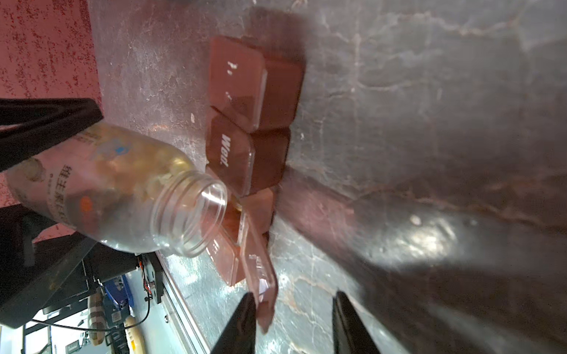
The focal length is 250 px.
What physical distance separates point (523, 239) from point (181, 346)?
403 millimetres

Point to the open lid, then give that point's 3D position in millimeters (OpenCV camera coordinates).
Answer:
(260, 281), at (-10, 42, 109)

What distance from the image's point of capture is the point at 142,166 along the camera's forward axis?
0.349 feet

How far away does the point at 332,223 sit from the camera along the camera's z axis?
0.343 ft

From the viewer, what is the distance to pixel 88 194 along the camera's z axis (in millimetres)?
104

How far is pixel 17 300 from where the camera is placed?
12.1 cm

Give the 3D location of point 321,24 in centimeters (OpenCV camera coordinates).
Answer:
(1.4, -5.3, 9.0)

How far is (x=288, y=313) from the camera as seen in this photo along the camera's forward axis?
0.14 meters

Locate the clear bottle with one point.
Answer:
(112, 188)

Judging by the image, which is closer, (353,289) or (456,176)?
(456,176)

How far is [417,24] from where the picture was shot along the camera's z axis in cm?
6.6

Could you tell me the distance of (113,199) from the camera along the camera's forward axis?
0.337ft

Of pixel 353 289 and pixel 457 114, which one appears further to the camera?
pixel 353 289

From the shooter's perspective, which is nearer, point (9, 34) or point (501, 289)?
point (501, 289)

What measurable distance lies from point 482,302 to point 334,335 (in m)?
0.05

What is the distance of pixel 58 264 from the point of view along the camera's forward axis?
0.13 metres

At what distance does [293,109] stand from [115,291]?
770 millimetres

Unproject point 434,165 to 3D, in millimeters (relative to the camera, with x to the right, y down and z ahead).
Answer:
(43, -3, 71)

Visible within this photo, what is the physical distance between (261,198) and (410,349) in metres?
0.08
